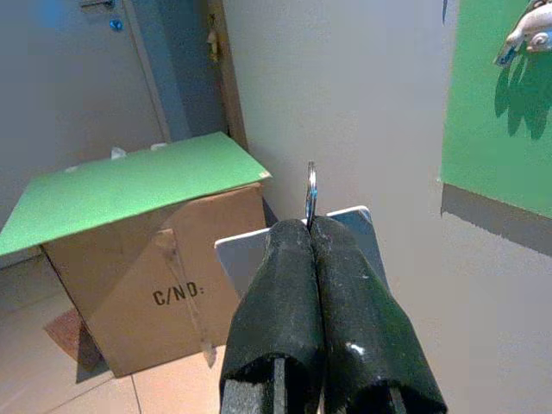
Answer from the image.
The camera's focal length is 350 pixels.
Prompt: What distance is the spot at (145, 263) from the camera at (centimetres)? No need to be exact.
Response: 82

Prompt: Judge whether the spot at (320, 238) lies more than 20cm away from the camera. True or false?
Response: false

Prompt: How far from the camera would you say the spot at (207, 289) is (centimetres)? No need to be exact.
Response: 91

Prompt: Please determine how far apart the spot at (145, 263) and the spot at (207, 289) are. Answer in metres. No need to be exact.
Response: 0.18

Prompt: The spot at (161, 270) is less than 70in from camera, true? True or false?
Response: true

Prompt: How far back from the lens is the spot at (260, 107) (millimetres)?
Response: 925

